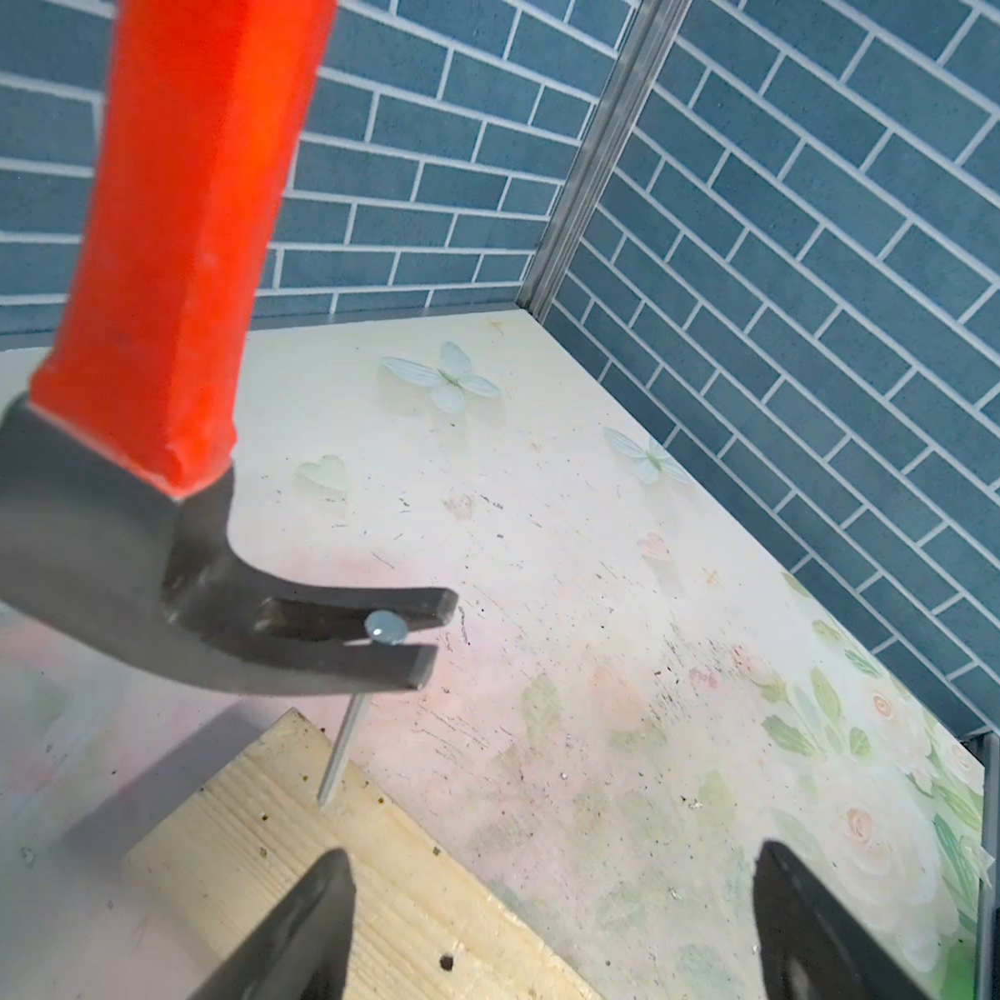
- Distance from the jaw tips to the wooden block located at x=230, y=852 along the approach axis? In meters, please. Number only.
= 0.080
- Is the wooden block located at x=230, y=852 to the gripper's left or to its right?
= left
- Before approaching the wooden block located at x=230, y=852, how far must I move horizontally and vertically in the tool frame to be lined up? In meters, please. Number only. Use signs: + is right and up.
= [-0.125, -0.112]
